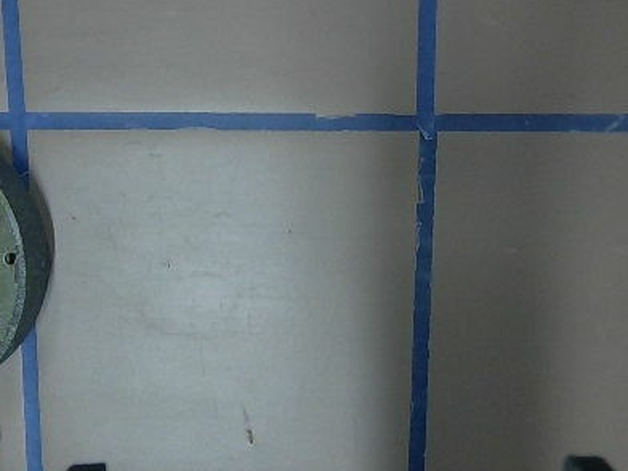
How far into the scene is the surface at [128, 422], counting from the camera in centimetres? Answer in a sentence. -> The distance between the lens and the surface at [128, 422] is 46.5 cm.
How far into the scene is the surface at [269, 72], counting from the camera in centimetres? Answer in a sentence. -> The distance between the lens and the surface at [269, 72] is 42.1 cm.
How far into the scene is the surface at [475, 242], counting from the camera in centimetres? Answer in a sentence. -> The distance between the lens and the surface at [475, 242] is 43.7 cm.
How far into the scene is the surface at [564, 313], counting from the camera in centimetres? Answer in a sentence. -> The distance between the lens and the surface at [564, 313] is 44.4 cm.
How far into the scene is the surface at [159, 149], counting from the camera in centimetres? Answer in a sentence. -> The distance between the lens and the surface at [159, 149] is 43.2 cm.
